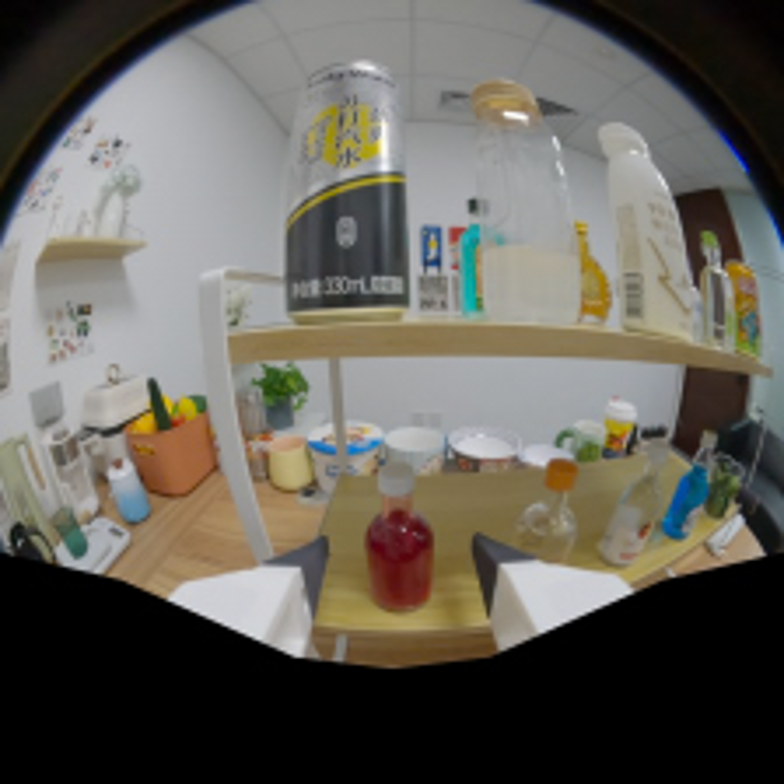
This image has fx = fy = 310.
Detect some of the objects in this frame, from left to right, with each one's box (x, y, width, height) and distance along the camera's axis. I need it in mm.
orange basket: [126, 413, 91, 84]; 474 mm
yellow cup: [266, 438, 49, 52]; 553 mm
black silver beverage can: [287, 60, 123, 266]; 101 mm
blue white plastic tub: [308, 420, 77, 74]; 558 mm
red liquid bottle: [364, 462, 70, 150]; 137 mm
clear glass bottle: [472, 80, 109, 246]; 108 mm
clear glass bottle: [518, 458, 60, 106]; 137 mm
white bowl: [518, 444, 56, 25]; 598 mm
clear glass bottle: [574, 220, 38, 106]; 210 mm

